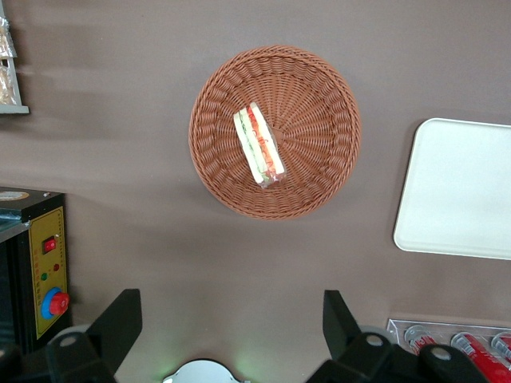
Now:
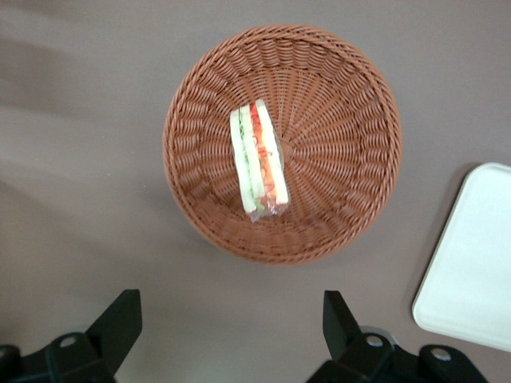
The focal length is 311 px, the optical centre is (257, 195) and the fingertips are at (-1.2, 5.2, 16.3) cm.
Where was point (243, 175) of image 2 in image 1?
[250, 158]
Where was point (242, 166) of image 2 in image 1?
[248, 152]
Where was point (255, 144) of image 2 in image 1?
[255, 136]
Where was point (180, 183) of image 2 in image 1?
[207, 172]
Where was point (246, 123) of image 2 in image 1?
[246, 121]
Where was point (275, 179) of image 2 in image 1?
[272, 157]
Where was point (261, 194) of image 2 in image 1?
[265, 169]
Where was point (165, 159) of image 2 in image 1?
[193, 157]
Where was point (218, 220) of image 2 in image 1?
[238, 194]
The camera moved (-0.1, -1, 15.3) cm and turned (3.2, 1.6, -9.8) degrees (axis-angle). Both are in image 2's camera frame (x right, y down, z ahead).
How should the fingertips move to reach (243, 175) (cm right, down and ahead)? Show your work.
In image 1: (250, 158)
Lens distortion: small
With the camera's turn undone = (250, 158) rotated by (-3.2, -1.6, 9.8) degrees = (246, 174)
Shift in x = 246 − 243 = 3 px, too small to triangulate
Estimated depth ≈ 33.6 cm
Right of the camera = (x − centre x) × depth ÷ focal length = (243 − 257) × 33.6 ÷ 311 = -1.5 cm
Down from the camera = (y − centre y) × depth ÷ focal length = (175 − 195) × 33.6 ÷ 311 = -2.2 cm
From the fingertips = (right, down, depth) − fingertips = (-1.5, -2.2, 33.6) − (-1.2, 5.2, 16.3) = (-0.3, -7.4, 17.3) cm
Between the fingers? no
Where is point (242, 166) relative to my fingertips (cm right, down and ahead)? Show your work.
In image 1: (248, 152)
Lens distortion: small
With the camera's turn undone = (248, 152) rotated by (-3.2, -1.6, 9.8) degrees = (245, 168)
Shift in x = 245 − 242 = 3 px, too small to triangulate
Estimated depth ≈ 34.1 cm
Right of the camera = (x − centre x) × depth ÷ focal length = (242 − 257) × 34.1 ÷ 311 = -1.6 cm
Down from the camera = (y − centre y) × depth ÷ focal length = (166 − 195) × 34.1 ÷ 311 = -3.2 cm
From the fingertips = (right, down, depth) − fingertips = (-1.6, -3.2, 34.1) − (-1.2, 5.2, 16.3) = (-0.4, -8.4, 17.8) cm
Between the fingers? no
